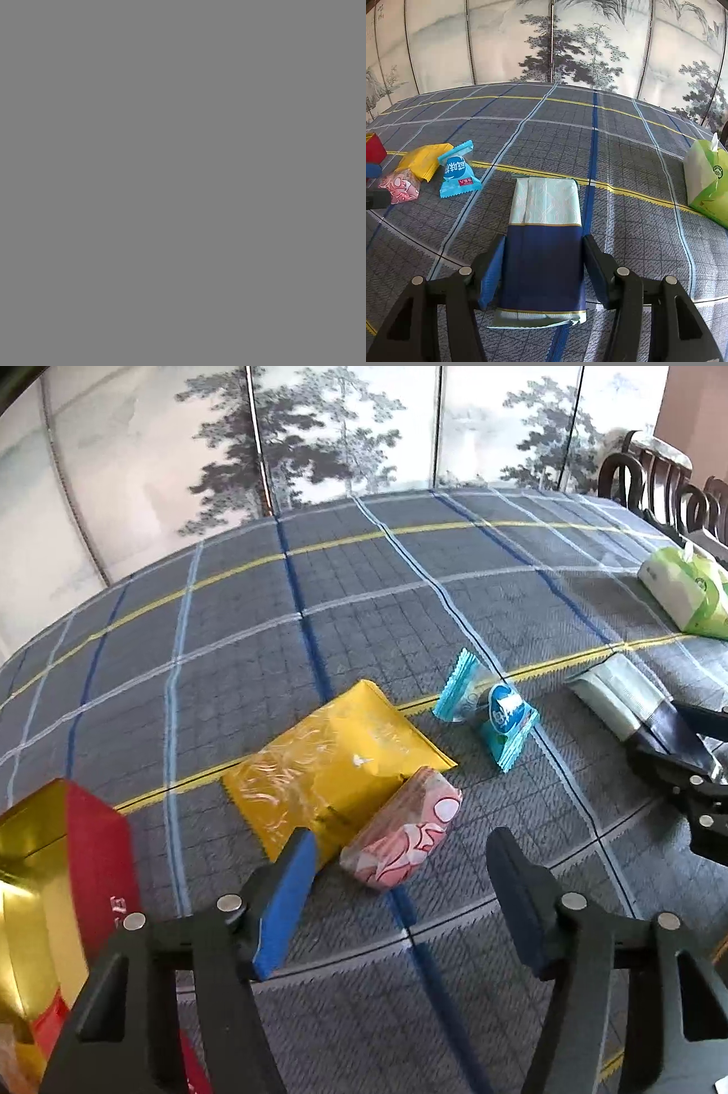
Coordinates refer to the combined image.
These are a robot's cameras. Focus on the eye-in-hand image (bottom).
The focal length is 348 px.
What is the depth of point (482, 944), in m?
0.127
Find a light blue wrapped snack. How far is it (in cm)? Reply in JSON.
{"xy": [494, 711], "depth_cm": 16.0}
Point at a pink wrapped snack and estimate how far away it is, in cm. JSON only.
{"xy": [405, 834], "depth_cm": 12.2}
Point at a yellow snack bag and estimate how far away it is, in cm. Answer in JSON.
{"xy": [338, 761], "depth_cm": 15.1}
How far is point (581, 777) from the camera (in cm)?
16.9
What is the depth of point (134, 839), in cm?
14.4
